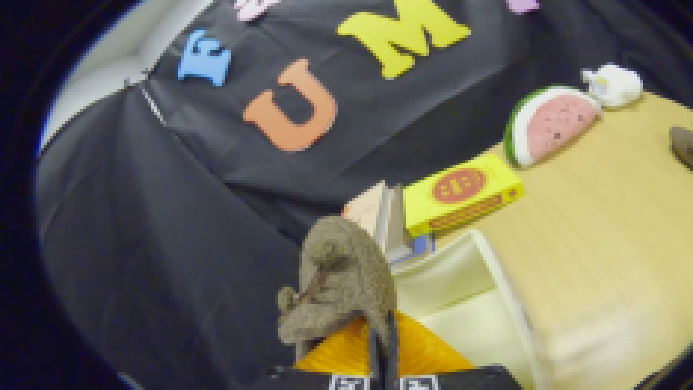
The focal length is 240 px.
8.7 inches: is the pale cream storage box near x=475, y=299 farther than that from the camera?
yep
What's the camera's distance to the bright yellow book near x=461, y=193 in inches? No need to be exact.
around 19 inches
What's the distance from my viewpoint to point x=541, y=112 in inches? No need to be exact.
around 15 inches
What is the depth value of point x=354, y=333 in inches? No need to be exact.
around 4 inches
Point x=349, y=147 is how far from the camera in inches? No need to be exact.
around 33 inches
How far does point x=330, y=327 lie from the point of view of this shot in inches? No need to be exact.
around 5 inches
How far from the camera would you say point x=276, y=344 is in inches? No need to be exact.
around 29 inches
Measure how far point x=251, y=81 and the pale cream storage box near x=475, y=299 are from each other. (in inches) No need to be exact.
around 39 inches
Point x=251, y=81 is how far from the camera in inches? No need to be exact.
around 30 inches
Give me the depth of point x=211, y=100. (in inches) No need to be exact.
around 31 inches
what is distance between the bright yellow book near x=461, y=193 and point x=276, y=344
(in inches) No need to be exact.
around 35 inches
